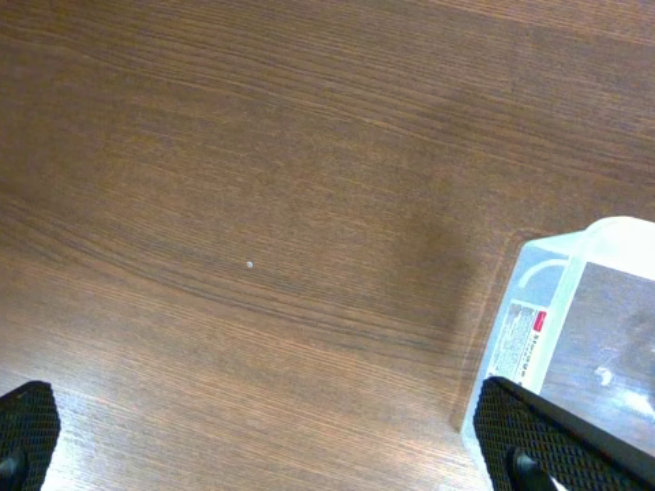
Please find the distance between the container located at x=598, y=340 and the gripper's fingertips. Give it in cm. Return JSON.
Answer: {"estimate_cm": 33.6}
